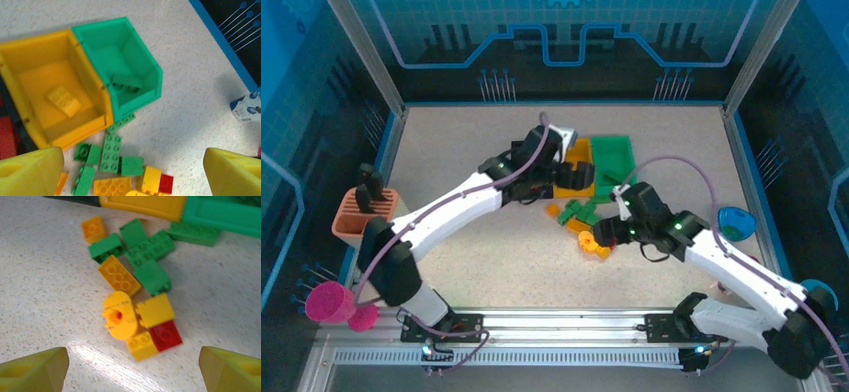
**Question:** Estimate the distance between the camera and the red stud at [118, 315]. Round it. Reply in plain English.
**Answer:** I'd say 20 cm.

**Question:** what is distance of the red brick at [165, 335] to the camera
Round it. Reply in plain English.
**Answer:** Estimated at 19 cm.

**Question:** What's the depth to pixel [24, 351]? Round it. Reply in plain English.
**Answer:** 27 cm or so.

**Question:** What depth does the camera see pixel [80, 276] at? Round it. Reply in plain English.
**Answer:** The camera is 26 cm from pixel [80, 276].

